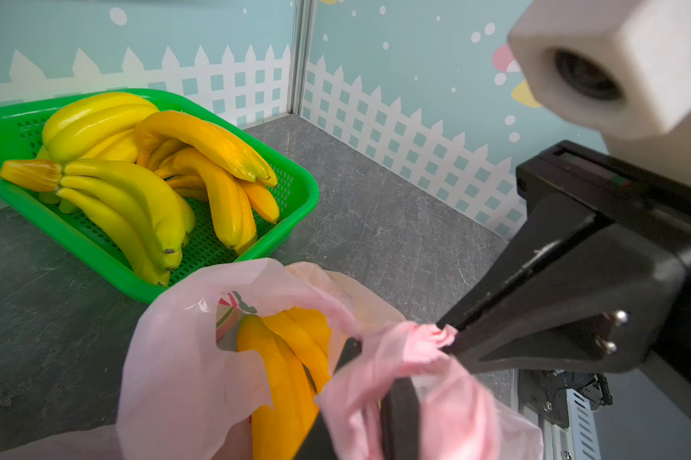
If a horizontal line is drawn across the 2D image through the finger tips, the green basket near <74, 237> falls above it.
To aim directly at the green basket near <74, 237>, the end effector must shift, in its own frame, down.
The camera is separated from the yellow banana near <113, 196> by 32.0 centimetres.
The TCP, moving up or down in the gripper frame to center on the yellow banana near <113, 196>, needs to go 3.3 centimetres down.
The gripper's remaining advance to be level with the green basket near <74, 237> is 15.0 centimetres.
